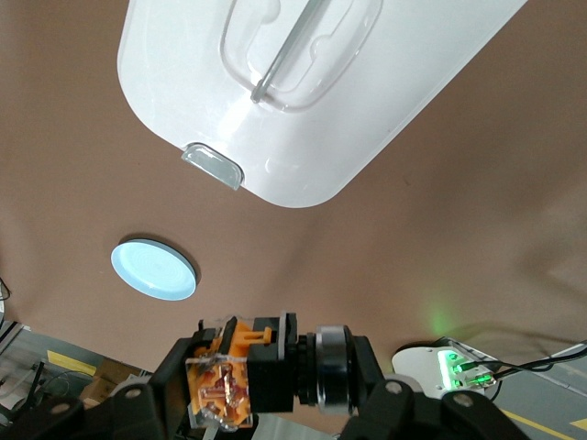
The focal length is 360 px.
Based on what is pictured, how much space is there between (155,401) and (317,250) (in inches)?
21.07

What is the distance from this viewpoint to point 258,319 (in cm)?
15.3

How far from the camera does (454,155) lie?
0.47m

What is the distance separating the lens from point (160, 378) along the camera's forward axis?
12.0 cm

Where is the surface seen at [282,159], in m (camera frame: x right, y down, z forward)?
(-0.012, -0.060, 0.343)

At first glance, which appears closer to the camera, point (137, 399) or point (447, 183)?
point (137, 399)

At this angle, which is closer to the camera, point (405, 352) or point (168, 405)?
point (168, 405)

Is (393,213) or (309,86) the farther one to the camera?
(393,213)

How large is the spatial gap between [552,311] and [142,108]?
0.74 m

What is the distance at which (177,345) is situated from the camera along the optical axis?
14.5cm

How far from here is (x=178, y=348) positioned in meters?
0.14

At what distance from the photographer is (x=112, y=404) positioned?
0.349 ft

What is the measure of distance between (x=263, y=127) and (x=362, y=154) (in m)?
0.10

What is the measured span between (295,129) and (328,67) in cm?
6.2

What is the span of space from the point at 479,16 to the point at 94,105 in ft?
1.65

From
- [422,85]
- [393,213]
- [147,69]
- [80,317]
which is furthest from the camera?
[80,317]

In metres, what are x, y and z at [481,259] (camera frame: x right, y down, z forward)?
(0.309, 0.064, 0.587)

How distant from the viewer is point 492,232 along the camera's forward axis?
0.55 meters

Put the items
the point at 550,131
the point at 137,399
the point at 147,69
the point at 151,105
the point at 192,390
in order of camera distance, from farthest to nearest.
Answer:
1. the point at 550,131
2. the point at 151,105
3. the point at 147,69
4. the point at 192,390
5. the point at 137,399

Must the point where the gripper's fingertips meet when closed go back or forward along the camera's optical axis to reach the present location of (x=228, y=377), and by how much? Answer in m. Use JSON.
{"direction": "back", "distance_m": 0.032}

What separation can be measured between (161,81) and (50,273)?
76.3cm

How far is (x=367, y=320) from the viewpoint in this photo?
75.5 centimetres

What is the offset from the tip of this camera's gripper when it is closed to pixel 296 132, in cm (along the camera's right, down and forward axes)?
(1.2, -14.1, 15.9)

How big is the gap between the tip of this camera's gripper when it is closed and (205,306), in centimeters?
70.7

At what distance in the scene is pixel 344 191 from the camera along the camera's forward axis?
54.2 centimetres

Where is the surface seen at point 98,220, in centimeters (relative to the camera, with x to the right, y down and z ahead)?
(-38.4, -0.2, 68.8)

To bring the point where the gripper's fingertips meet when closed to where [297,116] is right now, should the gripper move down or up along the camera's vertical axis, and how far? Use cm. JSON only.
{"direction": "up", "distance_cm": 15.2}
